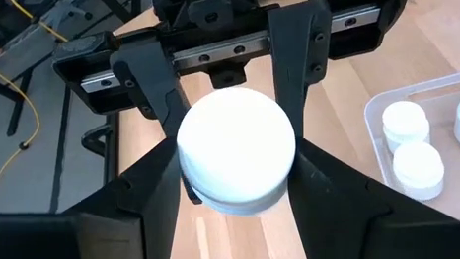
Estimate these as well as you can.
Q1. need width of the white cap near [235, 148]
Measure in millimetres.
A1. 34 millimetres, roughly.

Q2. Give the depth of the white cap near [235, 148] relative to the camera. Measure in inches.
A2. Looks like 3.7 inches.

